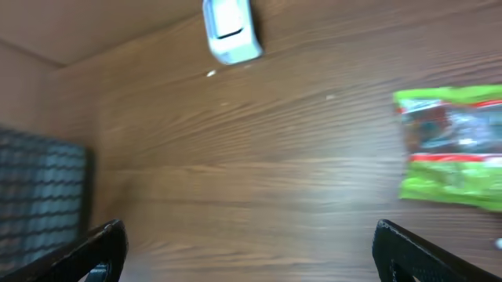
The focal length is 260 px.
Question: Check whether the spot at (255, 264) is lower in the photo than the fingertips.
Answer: yes

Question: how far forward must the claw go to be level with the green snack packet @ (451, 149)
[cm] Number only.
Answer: 20.9

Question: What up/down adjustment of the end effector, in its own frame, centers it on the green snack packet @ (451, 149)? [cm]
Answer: 6.9 down

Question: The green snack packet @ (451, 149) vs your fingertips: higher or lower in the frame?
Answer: higher

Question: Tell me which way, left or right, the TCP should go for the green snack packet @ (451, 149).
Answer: right

